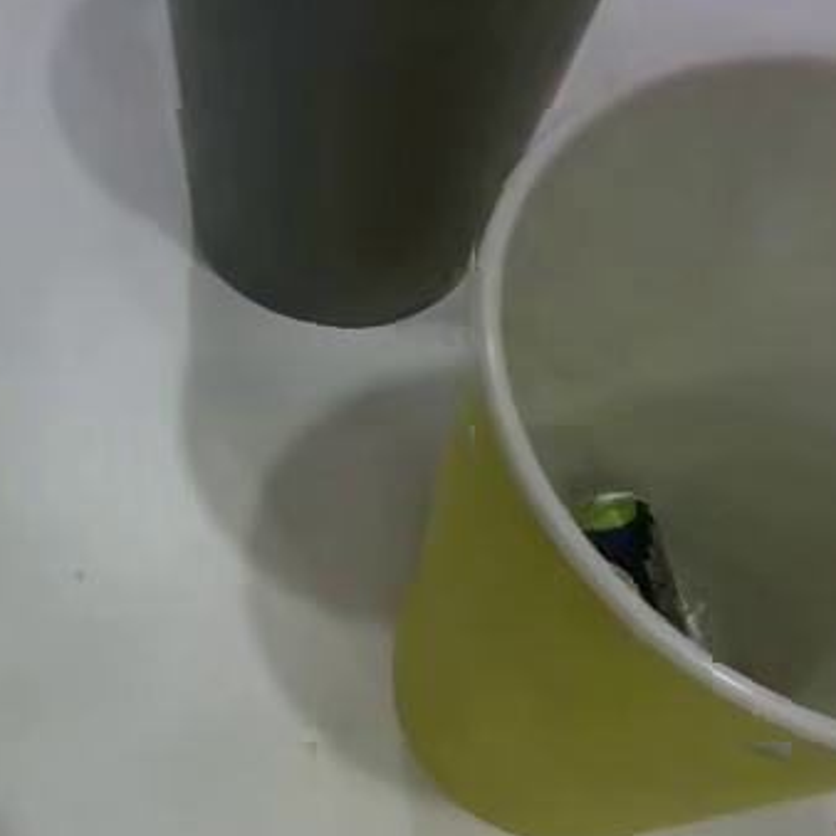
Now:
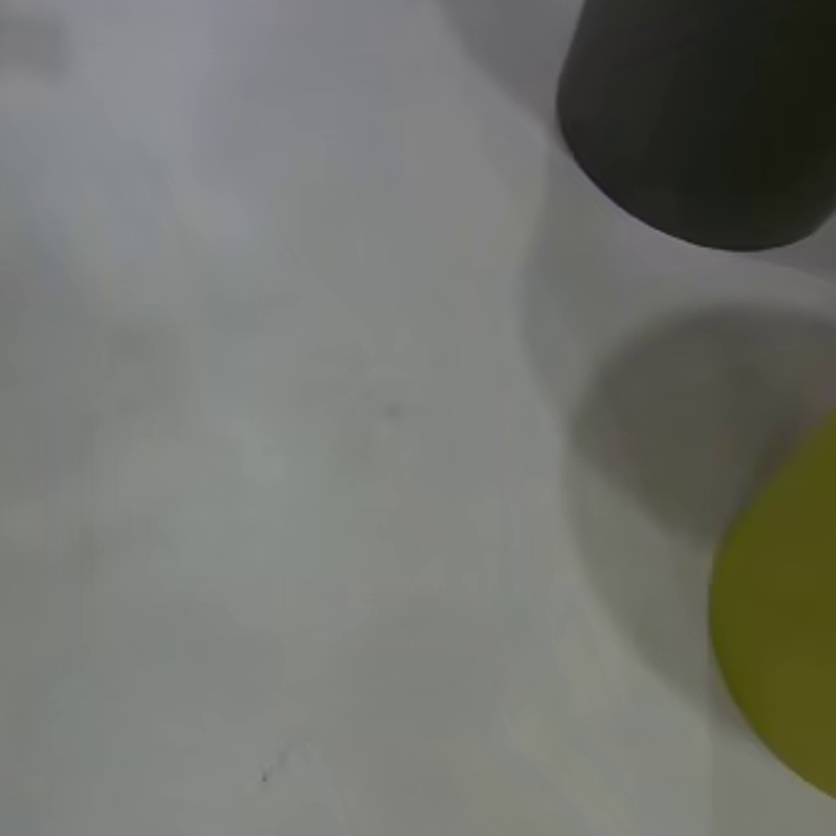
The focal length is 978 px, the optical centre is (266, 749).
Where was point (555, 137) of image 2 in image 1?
[193, 252]
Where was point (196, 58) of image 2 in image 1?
out of view
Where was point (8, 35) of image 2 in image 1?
out of view
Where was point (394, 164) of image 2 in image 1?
[43, 321]
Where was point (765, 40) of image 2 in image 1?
[318, 177]
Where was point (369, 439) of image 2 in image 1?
[58, 606]
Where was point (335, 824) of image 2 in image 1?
out of view
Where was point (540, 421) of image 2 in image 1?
[215, 546]
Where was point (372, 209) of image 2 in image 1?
[28, 373]
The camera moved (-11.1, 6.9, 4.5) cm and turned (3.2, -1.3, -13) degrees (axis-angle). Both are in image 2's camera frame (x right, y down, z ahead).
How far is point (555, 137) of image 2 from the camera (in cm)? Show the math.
In image 1: (193, 252)
Lens distortion: too large to triangulate
Estimated depth ≈ 46.9 cm
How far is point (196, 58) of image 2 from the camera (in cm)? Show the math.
In image 1: out of view, so can't triangulate
Estimated depth ≈ 44.7 cm
